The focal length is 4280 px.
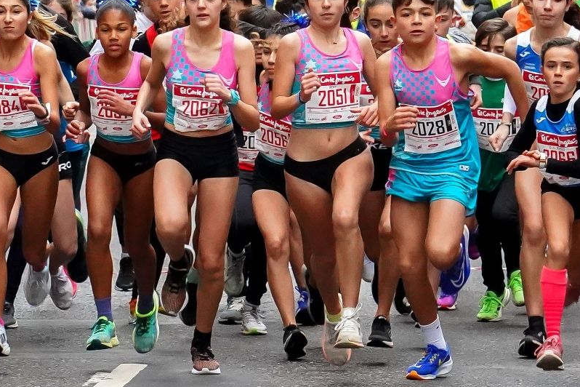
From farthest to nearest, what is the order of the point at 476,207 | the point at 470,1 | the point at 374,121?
the point at 470,1, the point at 476,207, the point at 374,121

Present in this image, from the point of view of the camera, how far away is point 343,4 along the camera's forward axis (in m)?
18.5

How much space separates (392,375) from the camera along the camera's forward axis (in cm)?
1818

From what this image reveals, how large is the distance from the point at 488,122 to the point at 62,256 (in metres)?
2.35

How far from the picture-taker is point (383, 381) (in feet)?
58.6

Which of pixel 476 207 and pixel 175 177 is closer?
pixel 175 177

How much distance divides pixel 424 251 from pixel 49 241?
18.0ft

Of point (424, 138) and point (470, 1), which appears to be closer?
point (424, 138)

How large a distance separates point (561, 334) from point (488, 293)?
143 centimetres

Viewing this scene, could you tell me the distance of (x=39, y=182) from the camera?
19.3 metres

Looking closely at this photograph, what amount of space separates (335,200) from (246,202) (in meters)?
2.56

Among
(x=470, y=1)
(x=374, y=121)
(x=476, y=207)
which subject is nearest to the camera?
(x=374, y=121)

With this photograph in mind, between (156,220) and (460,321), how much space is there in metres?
4.12

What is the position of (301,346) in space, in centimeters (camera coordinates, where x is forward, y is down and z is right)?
(1882, 67, 5)

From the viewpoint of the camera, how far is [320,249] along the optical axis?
18.5 m

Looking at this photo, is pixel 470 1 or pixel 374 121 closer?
pixel 374 121

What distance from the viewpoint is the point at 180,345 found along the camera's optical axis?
1994 centimetres

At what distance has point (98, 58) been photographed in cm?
1979

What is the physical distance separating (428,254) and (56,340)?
303cm

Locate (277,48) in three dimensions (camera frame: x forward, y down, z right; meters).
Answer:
(18.68, -0.63, -0.06)

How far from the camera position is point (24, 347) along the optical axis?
19.8 meters

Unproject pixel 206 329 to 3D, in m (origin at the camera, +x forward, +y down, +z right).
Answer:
(18.05, 0.57, -0.35)

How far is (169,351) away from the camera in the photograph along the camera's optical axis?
19504 millimetres
